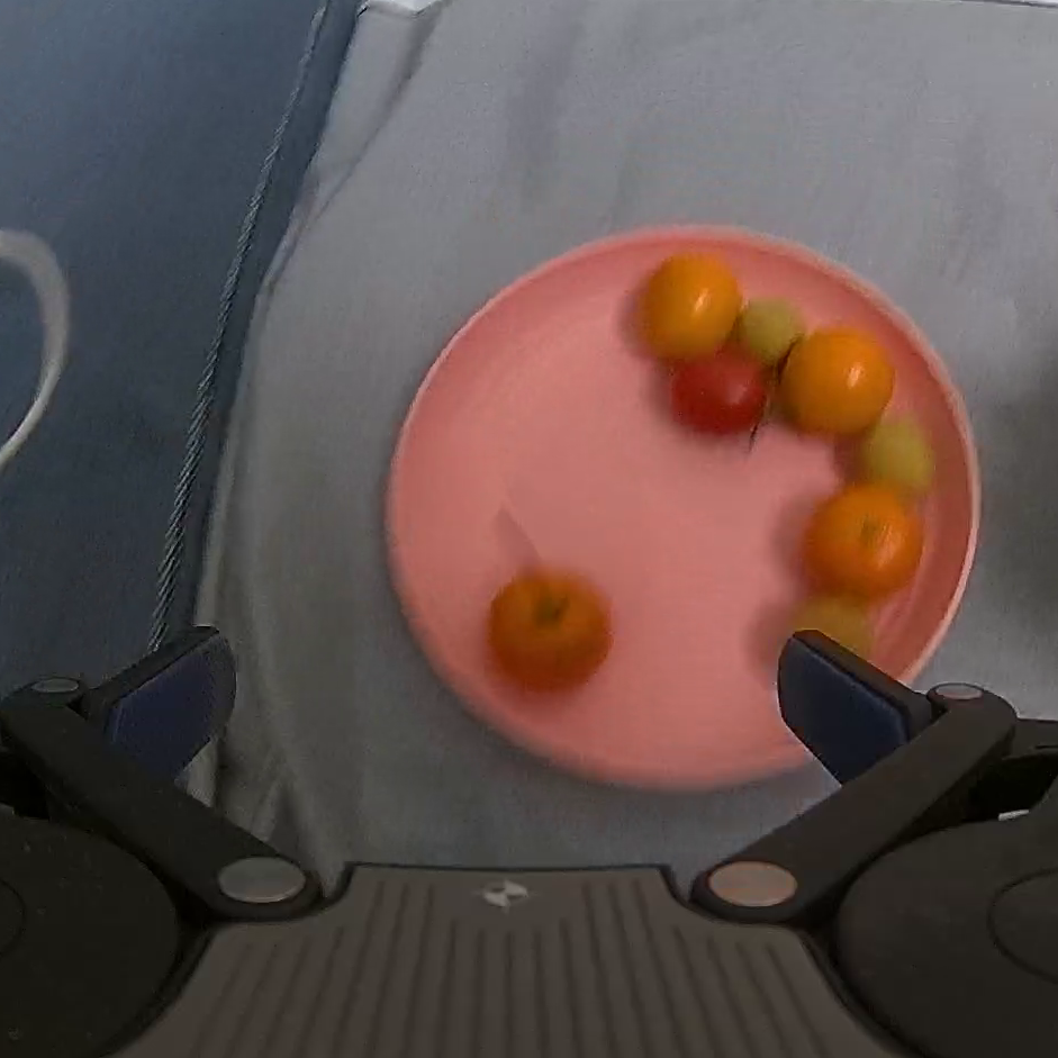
[request] Before I do anything, I need to know how wide the red tomato at (717, 396) is. Measure in centimetres. Spell it out.
[reply] Three centimetres.
[request] Say the depth of the pink plate at (543, 446). Measure in centimetres. Spell it out.
[reply] Thirty centimetres.
[request] How far is the orange at (837, 386) from me, looking through this camera (centimetres)? Spell it out.
[reply] Twenty-six centimetres.
[request] Give me the depth of the red tomato at (717, 396). Measure in centimetres. Spell it out.
[reply] Twenty-eight centimetres.
